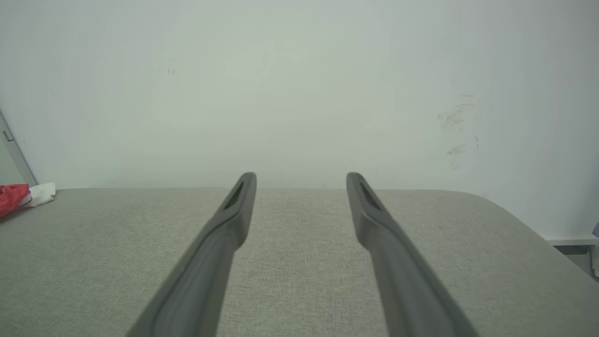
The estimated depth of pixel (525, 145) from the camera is 23.1 in.
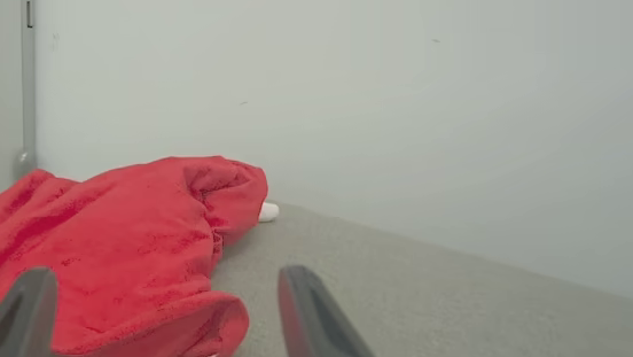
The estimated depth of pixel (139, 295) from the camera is 11.4 in.
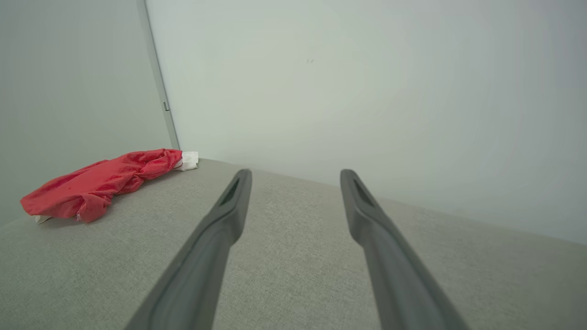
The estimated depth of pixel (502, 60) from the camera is 15.8 in.
